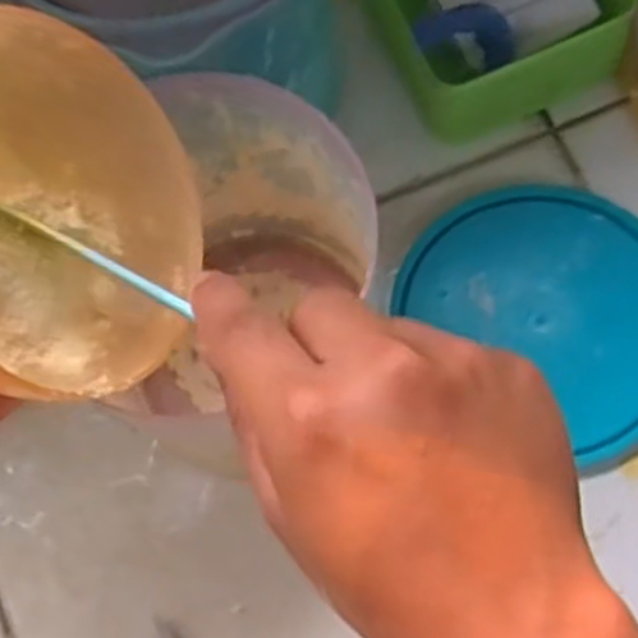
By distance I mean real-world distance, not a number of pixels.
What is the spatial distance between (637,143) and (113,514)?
379 mm

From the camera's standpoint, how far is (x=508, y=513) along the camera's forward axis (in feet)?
0.792

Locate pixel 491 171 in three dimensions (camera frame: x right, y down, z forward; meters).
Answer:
(0.109, -0.091, 0.591)

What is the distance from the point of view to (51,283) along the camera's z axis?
0.355 meters

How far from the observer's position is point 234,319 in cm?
27.4

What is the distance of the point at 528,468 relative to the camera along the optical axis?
249mm

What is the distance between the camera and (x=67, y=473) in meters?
0.555

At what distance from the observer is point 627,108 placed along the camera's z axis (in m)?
0.577

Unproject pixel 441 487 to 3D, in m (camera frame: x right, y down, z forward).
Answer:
(0.031, 0.043, 0.236)

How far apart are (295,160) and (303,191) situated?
0.106 ft

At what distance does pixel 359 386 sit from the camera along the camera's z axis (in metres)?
0.237

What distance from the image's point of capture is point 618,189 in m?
0.567

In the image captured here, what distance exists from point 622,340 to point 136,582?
0.301m

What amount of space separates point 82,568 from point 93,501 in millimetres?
37

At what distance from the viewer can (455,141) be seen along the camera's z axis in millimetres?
584

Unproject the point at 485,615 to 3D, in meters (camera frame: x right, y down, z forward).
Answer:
(0.043, 0.077, 0.237)

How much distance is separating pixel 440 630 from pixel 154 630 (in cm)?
30.9
